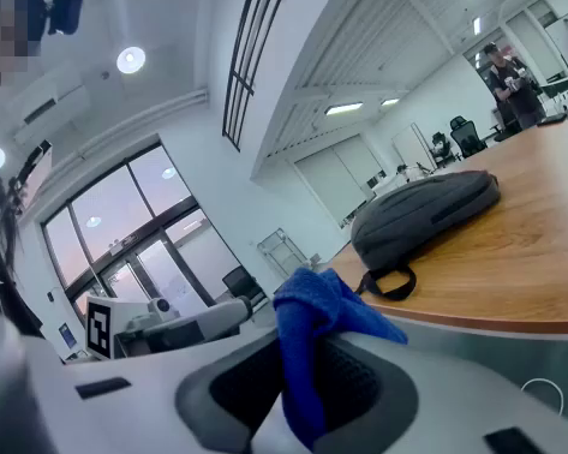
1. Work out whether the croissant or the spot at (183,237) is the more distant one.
I'd need a view that shows the croissant, and this one doesn't.
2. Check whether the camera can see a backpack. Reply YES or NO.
YES
